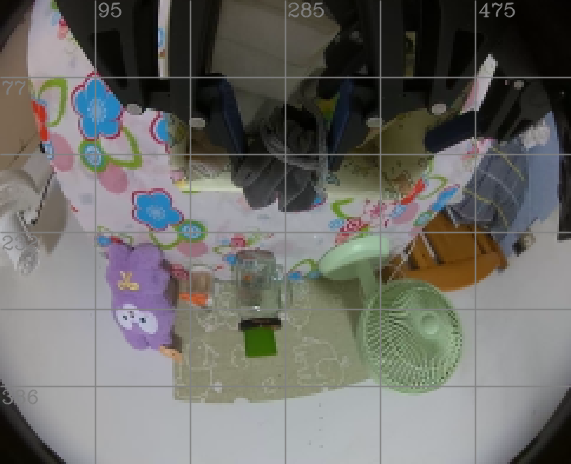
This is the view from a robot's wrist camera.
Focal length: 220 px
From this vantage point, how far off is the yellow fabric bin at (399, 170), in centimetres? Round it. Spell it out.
Seventeen centimetres

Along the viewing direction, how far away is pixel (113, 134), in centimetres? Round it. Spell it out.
Eighteen centimetres

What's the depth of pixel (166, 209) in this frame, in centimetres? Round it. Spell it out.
Twenty-eight centimetres

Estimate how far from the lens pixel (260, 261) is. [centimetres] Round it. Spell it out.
Thirty-eight centimetres

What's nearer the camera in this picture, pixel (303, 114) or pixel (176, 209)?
Pixel (303, 114)

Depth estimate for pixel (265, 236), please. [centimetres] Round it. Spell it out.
Thirty-seven centimetres

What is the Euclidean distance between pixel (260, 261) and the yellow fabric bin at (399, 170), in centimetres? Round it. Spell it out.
Twenty-eight centimetres

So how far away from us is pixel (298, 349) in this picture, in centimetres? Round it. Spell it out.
Forty-two centimetres

